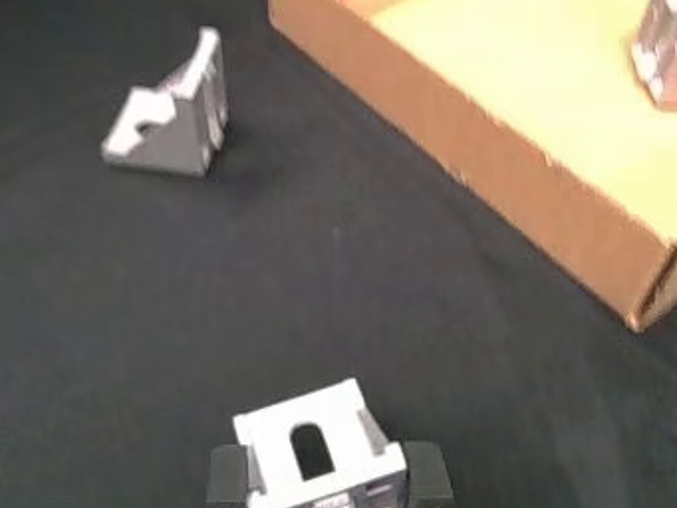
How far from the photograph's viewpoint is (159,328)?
0.24 metres

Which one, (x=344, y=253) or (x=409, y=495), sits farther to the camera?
(x=344, y=253)

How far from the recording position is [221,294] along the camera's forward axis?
0.25 m

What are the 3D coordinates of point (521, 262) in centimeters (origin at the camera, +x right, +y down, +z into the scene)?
(6.0, 0.3, 26.7)

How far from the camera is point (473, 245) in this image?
0.888 feet

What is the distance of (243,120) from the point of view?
0.997 feet

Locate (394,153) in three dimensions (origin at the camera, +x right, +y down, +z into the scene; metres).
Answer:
(0.021, -0.038, 0.295)

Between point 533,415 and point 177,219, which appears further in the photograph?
point 177,219

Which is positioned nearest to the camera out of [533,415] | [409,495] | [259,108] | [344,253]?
[409,495]

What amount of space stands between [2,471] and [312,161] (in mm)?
148

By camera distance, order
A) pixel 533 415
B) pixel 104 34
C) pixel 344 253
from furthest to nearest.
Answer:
pixel 104 34 → pixel 344 253 → pixel 533 415

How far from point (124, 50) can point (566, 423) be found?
23.0 centimetres

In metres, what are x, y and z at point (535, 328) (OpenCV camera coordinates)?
(0.061, 0.023, 0.252)

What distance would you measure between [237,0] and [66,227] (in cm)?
14.6

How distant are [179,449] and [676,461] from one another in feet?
0.45

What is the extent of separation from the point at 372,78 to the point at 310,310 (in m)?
0.10

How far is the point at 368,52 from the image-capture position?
29.1 centimetres

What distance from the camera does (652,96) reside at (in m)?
0.32

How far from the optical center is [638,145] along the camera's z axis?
0.987ft

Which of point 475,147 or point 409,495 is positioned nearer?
point 409,495

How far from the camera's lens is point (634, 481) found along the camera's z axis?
8.80 inches

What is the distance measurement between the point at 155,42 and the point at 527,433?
0.22 m

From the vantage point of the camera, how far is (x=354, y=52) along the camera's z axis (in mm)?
299
